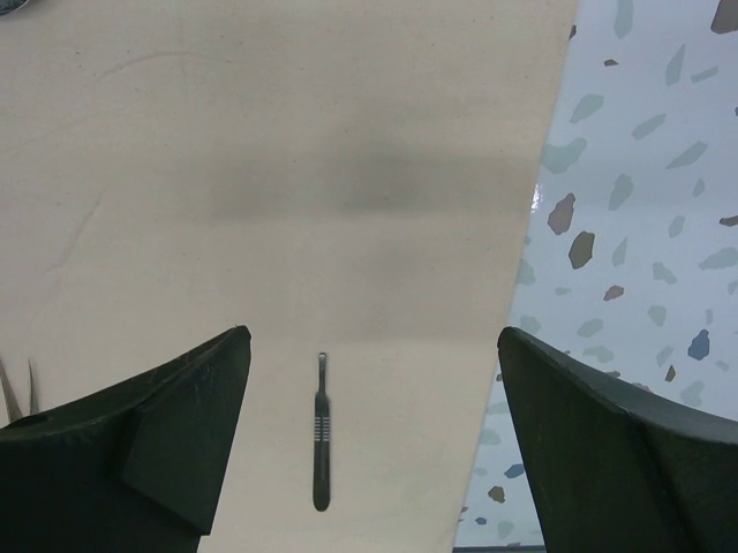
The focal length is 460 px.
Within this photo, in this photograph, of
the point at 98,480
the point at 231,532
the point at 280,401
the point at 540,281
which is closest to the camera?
the point at 98,480

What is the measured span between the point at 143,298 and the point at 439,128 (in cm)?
16.8

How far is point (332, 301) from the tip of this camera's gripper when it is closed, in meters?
0.089

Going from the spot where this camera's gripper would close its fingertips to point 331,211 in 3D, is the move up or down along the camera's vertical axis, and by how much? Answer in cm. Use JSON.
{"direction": "up", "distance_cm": 5.2}

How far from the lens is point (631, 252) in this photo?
0.229m

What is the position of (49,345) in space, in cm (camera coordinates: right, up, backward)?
(-17.8, -3.3, -24.3)

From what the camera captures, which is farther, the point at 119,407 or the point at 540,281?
the point at 540,281

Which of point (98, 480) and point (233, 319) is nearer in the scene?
point (98, 480)

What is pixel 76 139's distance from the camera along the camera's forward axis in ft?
0.631

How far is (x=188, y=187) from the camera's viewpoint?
204 millimetres

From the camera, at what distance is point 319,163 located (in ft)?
0.658

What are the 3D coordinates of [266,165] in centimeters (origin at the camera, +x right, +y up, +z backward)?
(-4.9, 5.2, -20.0)

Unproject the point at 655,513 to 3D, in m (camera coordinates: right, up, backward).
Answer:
(0.041, -0.034, -0.066)

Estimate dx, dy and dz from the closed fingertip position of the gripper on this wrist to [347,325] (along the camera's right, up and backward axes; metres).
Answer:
(-0.015, -0.004, -0.093)

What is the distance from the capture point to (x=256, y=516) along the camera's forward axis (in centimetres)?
31.9

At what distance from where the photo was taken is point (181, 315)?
0.775 feet

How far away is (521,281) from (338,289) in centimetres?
9.5

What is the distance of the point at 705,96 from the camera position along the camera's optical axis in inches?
7.60

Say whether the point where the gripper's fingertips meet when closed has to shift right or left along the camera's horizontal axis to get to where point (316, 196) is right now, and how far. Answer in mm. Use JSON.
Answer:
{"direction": "left", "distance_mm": 27}

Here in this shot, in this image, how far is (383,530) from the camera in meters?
0.331

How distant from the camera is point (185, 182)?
20.3 centimetres

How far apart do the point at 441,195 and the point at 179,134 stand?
11.8 centimetres

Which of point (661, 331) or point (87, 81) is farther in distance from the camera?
point (661, 331)

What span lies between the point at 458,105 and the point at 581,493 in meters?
0.155

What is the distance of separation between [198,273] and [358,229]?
8.2 centimetres

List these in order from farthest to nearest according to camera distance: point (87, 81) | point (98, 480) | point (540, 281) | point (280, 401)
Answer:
point (280, 401) > point (540, 281) > point (87, 81) > point (98, 480)

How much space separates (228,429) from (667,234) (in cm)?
22.0
